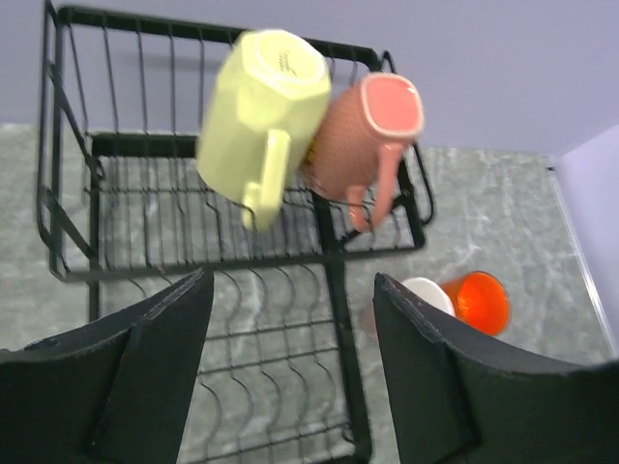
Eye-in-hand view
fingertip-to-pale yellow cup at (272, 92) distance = 0.13 m
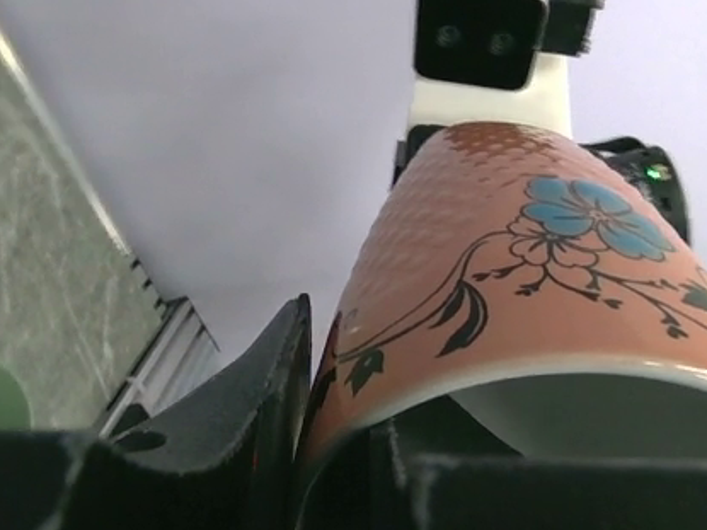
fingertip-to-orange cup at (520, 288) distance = 0.06 m
